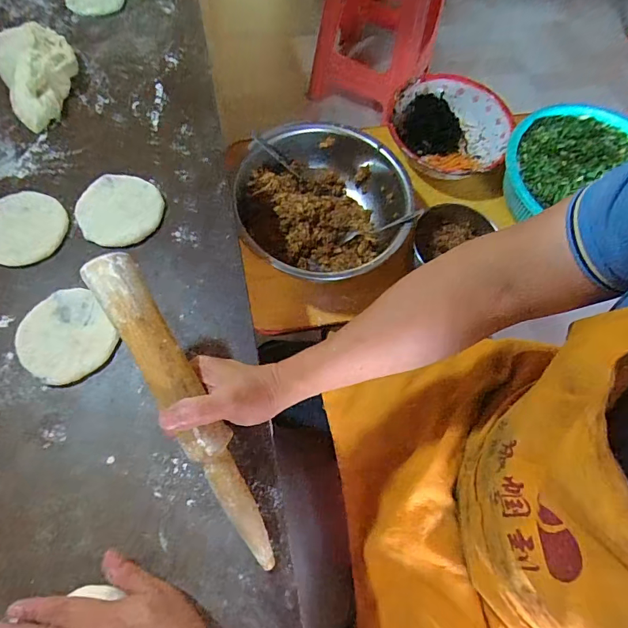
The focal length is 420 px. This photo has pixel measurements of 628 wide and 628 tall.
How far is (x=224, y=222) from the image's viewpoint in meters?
0.540

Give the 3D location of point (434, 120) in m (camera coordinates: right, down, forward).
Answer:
(0.240, -0.386, 0.842)

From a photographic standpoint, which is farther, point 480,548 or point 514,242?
point 480,548

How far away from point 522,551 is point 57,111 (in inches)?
29.36

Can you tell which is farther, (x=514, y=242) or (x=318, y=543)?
(x=318, y=543)

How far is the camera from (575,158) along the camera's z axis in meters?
0.720

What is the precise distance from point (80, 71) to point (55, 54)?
5.1cm

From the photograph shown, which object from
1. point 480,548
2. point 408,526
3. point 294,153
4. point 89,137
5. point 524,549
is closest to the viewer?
point 524,549

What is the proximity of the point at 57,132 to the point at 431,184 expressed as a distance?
1.991 feet

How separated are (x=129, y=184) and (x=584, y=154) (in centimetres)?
73.5

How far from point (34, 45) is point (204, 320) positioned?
454mm

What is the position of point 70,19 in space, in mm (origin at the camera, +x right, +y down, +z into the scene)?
(-394, -475, 683)

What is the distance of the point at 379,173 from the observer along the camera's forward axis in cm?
75.5

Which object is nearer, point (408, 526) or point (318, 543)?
point (408, 526)

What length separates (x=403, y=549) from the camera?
49.8cm

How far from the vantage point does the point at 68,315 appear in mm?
463

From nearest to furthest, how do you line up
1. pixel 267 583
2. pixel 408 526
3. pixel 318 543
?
pixel 267 583
pixel 408 526
pixel 318 543

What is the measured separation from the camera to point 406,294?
1.265ft

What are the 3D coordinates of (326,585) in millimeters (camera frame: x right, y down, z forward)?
(20, 413, 645)

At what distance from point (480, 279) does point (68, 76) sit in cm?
61.7

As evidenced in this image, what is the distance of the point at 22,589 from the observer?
366 millimetres

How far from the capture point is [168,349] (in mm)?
352

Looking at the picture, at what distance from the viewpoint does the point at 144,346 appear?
0.343m
